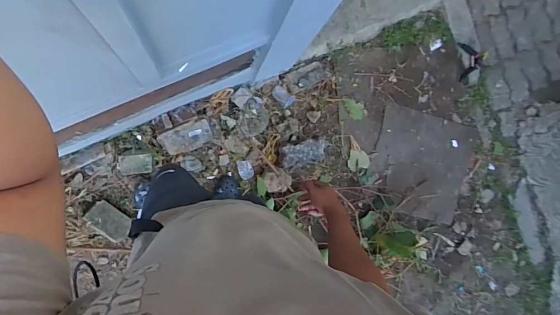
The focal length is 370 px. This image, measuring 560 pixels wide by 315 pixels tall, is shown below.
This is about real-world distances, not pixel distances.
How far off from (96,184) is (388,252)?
1296mm

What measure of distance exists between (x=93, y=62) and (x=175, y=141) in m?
0.734

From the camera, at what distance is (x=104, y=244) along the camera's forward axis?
58.24 inches

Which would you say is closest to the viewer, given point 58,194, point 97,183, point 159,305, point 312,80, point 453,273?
point 159,305

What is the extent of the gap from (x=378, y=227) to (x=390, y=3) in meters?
1.034

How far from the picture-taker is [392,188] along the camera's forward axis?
1836 millimetres

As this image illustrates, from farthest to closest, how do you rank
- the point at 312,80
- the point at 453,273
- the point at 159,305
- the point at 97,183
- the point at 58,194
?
the point at 453,273
the point at 312,80
the point at 97,183
the point at 58,194
the point at 159,305

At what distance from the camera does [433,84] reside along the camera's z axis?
1904mm

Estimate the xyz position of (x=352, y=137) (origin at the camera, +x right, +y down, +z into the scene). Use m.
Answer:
(0.340, -0.093, 1.740)

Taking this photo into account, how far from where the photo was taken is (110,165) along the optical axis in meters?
1.429

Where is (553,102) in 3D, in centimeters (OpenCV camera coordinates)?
(150.4, -30.1, 209.0)

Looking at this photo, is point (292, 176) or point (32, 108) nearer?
point (32, 108)

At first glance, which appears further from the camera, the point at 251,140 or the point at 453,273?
the point at 453,273

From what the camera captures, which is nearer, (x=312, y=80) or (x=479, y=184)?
(x=312, y=80)

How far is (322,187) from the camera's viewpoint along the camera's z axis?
2.810 ft

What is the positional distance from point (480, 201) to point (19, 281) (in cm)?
217.3

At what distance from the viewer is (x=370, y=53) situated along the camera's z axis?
1.750 metres

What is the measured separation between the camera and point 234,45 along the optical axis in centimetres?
101.3

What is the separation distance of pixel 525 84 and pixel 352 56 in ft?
3.354

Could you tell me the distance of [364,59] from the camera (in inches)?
68.49

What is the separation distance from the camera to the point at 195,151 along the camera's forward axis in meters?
1.508

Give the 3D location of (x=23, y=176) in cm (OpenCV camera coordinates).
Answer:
(-21.1, 1.6, 29.7)

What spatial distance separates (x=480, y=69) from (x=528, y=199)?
2.615 ft
